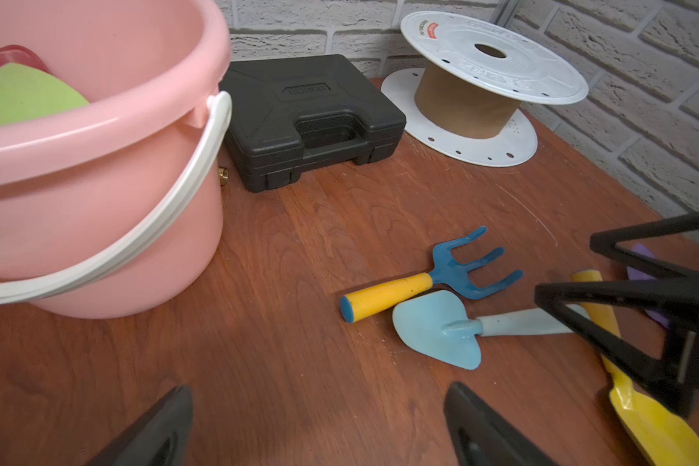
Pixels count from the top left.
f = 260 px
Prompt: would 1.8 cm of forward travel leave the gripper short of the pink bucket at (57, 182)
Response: Yep.

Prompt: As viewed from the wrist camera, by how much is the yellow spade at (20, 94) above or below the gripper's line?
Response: 9.2 cm up.

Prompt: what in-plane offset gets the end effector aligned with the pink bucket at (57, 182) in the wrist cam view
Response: 9.8 cm to the left, then 6.2 cm up.

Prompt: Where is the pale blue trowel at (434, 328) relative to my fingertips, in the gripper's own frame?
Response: 11.1 cm to the right, then 9.7 cm down, then 13.1 cm forward.

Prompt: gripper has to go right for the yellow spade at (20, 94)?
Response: Nope.

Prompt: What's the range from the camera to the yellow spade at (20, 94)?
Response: 18.6 cm.

